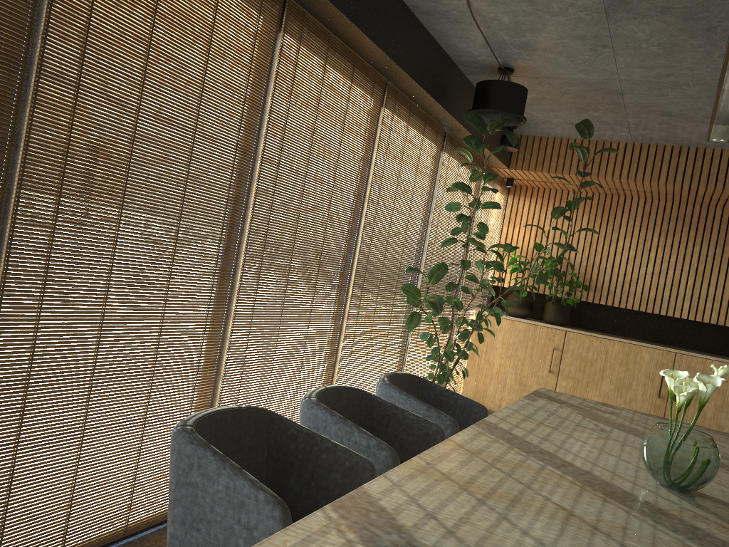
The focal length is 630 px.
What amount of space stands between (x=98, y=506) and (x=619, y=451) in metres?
2.53

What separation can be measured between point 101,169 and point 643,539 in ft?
8.15

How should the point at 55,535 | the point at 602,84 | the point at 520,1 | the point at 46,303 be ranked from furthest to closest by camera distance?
1. the point at 602,84
2. the point at 520,1
3. the point at 55,535
4. the point at 46,303

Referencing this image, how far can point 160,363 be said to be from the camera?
3236 mm

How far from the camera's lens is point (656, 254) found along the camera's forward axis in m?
8.16

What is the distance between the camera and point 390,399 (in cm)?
382

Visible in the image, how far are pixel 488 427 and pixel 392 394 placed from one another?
835mm

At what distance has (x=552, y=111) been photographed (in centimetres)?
649

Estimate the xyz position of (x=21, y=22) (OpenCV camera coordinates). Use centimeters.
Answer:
(-125, -91, 230)

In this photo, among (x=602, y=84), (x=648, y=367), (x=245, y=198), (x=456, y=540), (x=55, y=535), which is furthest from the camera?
(x=648, y=367)

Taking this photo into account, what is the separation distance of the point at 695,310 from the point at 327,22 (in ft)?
20.6

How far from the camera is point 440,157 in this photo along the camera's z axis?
6.28 metres

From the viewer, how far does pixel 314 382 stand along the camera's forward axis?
4728mm

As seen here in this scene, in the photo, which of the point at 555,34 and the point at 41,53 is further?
the point at 555,34

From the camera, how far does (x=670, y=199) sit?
7821 millimetres

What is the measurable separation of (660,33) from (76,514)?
450cm

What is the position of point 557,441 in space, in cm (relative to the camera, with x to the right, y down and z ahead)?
(94, 82, 308)

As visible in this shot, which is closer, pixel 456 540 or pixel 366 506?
pixel 456 540

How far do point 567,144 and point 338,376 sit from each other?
169 inches

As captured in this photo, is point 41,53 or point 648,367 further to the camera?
point 648,367

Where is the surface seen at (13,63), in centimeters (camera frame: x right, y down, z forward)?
(-128, -76, 230)

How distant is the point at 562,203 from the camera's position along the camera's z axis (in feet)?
28.0

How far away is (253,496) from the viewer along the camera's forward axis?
6.68ft
